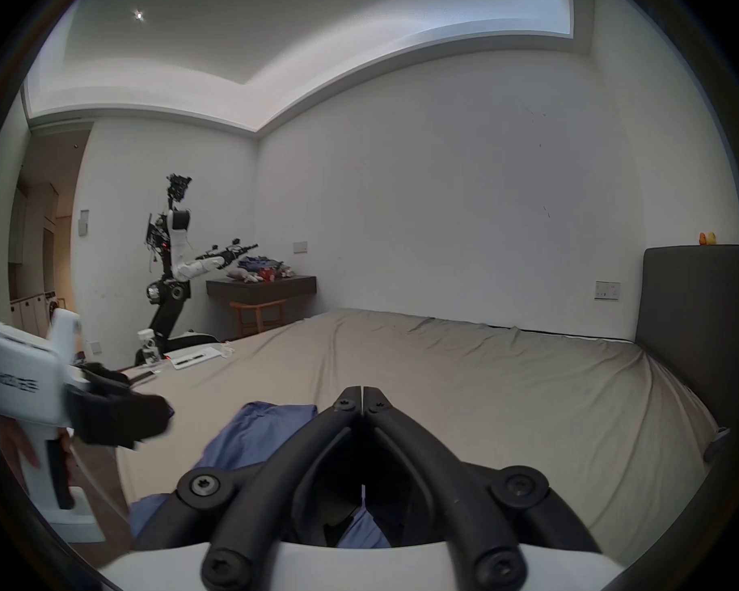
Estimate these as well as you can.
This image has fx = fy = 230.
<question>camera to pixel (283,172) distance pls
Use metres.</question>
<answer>Approximately 1.887 metres.</answer>
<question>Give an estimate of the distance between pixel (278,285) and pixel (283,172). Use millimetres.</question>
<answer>The distance is about 1170 millimetres.</answer>
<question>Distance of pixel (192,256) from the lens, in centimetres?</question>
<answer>About 166.2 centimetres from the camera.</answer>
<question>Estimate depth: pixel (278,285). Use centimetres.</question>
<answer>Close to 153.8 centimetres.</answer>
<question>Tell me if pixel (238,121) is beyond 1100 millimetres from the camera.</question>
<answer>Yep.</answer>
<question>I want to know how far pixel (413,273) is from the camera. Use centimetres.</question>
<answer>Close to 139.5 centimetres.</answer>
